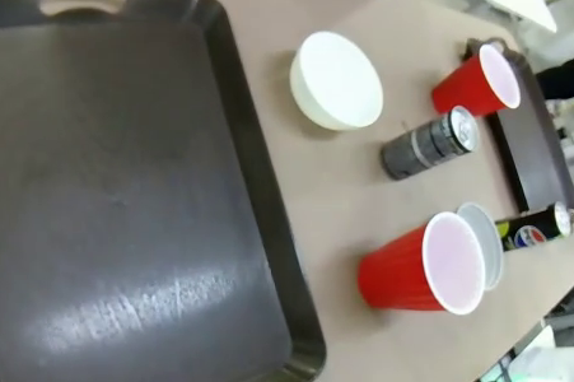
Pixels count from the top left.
How wide must the gripper open to fit around the can at (448,136)? Roughly is fine. Tell me briefly.
Answer:
That'd be about 5 centimeters.
I'd like to know which is nearer the camera: the can at (448,136) or the tray at (129,289). Tell me briefly.
Answer:
The tray is the nearer one.
Can you measure the bowl at (335,84) to the can at (448,136)? Roughly is fine. Tell me briefly.
Answer:
It comes to 14 centimeters.
depth check: the bowl at (335,84) vs the red plastic cup at (483,85), which is farther
Tell me briefly.
Answer:
The red plastic cup, I'd say.
